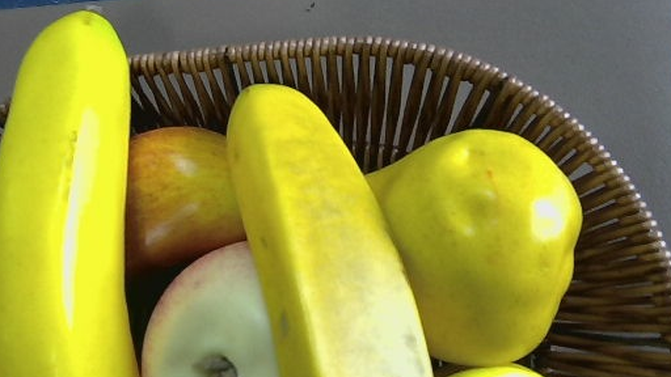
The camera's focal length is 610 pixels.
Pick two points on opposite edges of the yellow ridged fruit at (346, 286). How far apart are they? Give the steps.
True size ≈ 4.0 cm
Edges: (267, 301), (403, 276)
Apparent size = √((403 − 267)² + (301 − 276)²) = 138 px
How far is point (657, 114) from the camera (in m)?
0.243
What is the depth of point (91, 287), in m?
0.183
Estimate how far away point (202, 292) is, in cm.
19.2
